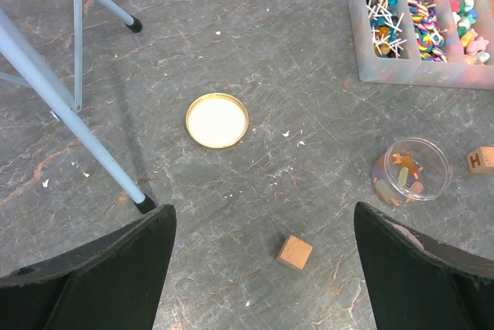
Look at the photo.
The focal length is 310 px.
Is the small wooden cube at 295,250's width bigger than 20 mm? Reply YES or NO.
YES.
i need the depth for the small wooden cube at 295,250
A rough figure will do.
0.36 m.
